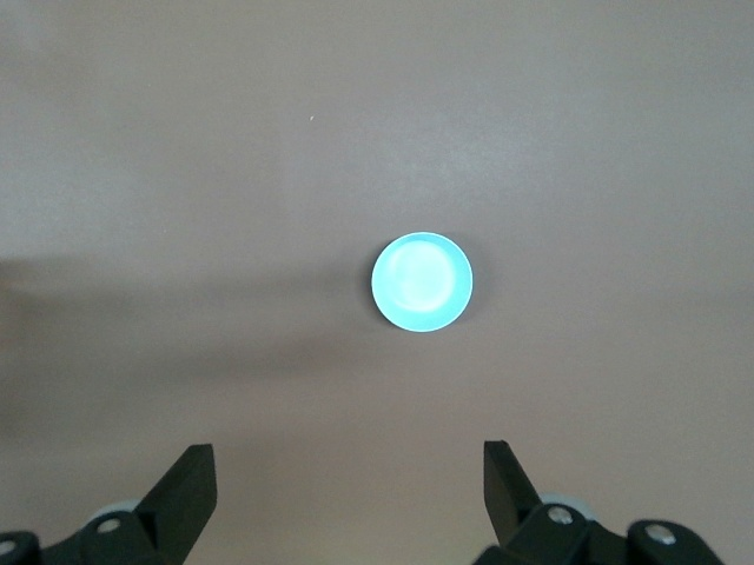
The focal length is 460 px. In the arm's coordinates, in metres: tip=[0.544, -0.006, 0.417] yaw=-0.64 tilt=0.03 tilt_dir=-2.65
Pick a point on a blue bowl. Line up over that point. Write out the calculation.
Blue bowl: at (422, 283)
Spot straight below the gripper: (372, 286)
Error right in the picture: about 0.063 m
Error up in the picture: about 0.001 m
Picture right, in the arm's axes = (cos(yaw), sin(yaw)) = (cos(-0.64), sin(-0.64)) = (0.802, -0.597)
Picture up, in the arm's axes = (-sin(yaw), cos(yaw)) = (0.597, 0.802)
Move = error right * picture right + error up * picture up = 0.063 * (0.802, -0.597) + 0.001 * (0.597, 0.802) = (0.051, -0.037) m
New position = tip + move = (0.544, -0.006) + (0.051, -0.037) = (0.595, -0.043) m
Distance to move = sqrt(0.051^2 + (-0.037)^2) = 0.063 m
Lined up before the move (within 0.02 m)? 0.063 >= 0.02, so no
